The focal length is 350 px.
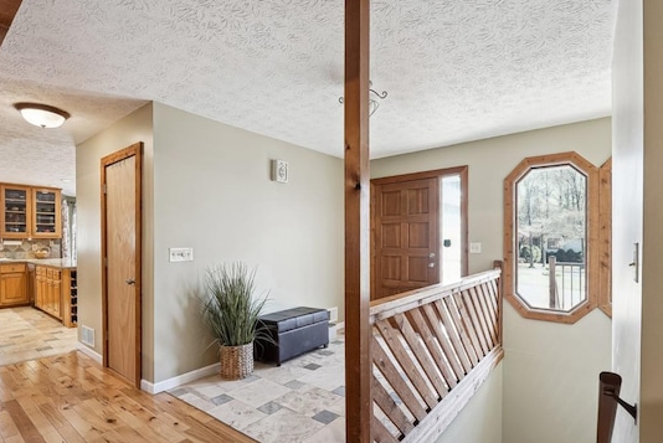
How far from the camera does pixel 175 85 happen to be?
2.69 m

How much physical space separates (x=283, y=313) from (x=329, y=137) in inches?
81.9

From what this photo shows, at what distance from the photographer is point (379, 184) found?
511cm

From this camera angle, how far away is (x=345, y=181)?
1677mm

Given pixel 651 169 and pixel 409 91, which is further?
pixel 409 91

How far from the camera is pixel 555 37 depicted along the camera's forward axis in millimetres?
2169

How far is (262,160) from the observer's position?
3.95 meters

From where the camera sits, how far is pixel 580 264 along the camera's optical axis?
367 cm

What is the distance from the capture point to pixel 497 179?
4.14m

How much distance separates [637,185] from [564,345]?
10.8 ft

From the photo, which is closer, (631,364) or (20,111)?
(631,364)

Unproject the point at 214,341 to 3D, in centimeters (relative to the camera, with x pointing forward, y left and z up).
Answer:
(332, 113, -115)

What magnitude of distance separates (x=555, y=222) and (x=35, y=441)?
4744mm

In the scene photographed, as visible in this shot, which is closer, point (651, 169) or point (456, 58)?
point (651, 169)

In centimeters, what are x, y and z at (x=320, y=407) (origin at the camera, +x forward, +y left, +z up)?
(259, 8, -139)

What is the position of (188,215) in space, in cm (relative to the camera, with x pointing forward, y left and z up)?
(317, 130, 5)

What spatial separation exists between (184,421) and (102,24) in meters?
2.52

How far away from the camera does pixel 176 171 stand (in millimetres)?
3095

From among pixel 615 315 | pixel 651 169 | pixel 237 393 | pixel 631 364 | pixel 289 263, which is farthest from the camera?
pixel 289 263

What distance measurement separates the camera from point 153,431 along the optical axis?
2.26 metres

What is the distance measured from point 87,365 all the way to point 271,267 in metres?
2.08

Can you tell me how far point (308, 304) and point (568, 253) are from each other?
9.75 ft

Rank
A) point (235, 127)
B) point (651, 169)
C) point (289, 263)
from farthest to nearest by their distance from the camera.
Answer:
point (289, 263)
point (235, 127)
point (651, 169)
